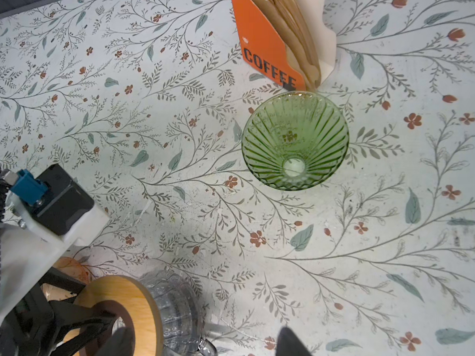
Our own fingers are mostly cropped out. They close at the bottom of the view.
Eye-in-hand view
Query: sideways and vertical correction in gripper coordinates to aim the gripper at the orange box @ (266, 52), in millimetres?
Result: Go 79 millimetres to the right and 82 millimetres up.
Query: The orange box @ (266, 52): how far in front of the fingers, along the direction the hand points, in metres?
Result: It's 0.296 metres.
